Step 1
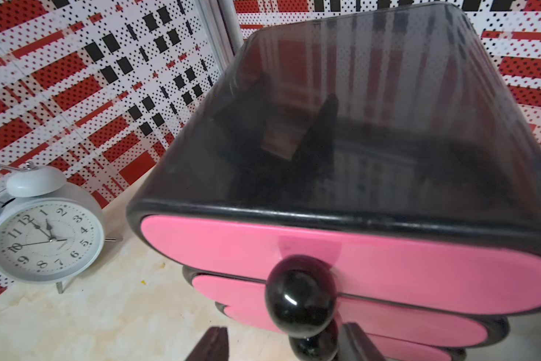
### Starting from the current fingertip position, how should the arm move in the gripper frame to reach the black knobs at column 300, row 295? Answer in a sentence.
The end effector reaches the black knobs at column 300, row 295 with its fingertips after moving 0.3 inches right, 0.6 inches up and 0.4 inches forward.

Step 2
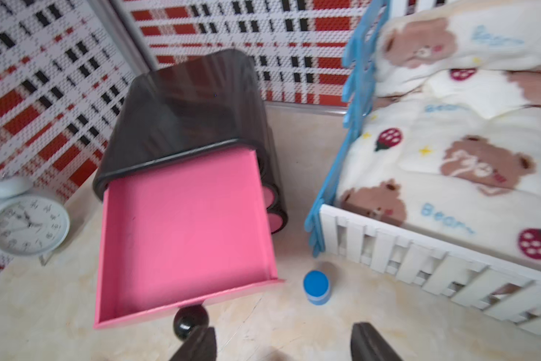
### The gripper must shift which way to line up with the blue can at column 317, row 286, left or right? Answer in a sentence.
Relative to the end effector, the blue can at column 317, row 286 falls on the right.

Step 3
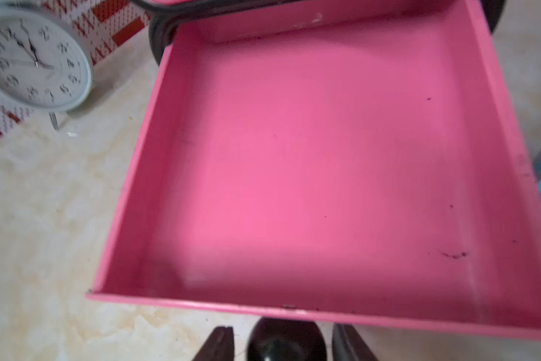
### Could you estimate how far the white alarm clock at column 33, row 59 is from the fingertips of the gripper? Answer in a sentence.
The gap from the gripper tips to the white alarm clock at column 33, row 59 is around 16.2 inches.

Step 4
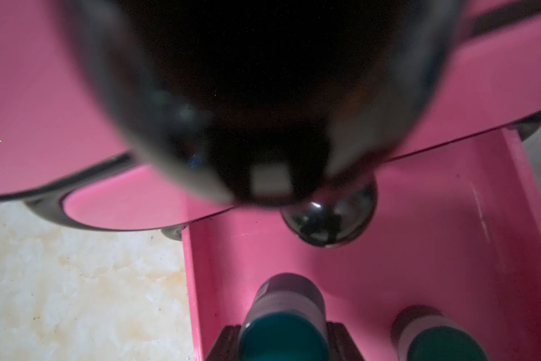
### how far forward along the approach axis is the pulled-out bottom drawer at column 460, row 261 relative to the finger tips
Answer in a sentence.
Ignoring sideways offset, the pulled-out bottom drawer at column 460, row 261 is ahead of the fingertips along the approach axis by 1.8 inches.

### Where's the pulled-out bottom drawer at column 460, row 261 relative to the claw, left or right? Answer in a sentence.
To bring the tool in line with the pulled-out bottom drawer at column 460, row 261, nudge it right.

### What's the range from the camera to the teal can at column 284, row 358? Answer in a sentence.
The camera is separated from the teal can at column 284, row 358 by 3.1 inches.

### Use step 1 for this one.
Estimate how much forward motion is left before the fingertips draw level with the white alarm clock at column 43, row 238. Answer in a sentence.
Moving straight along its axis, the tool tip reaches the level of the white alarm clock at column 43, row 238 after 7.0 inches.

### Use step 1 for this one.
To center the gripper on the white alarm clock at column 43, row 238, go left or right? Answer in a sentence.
To reach the white alarm clock at column 43, row 238, the hand has to go left.

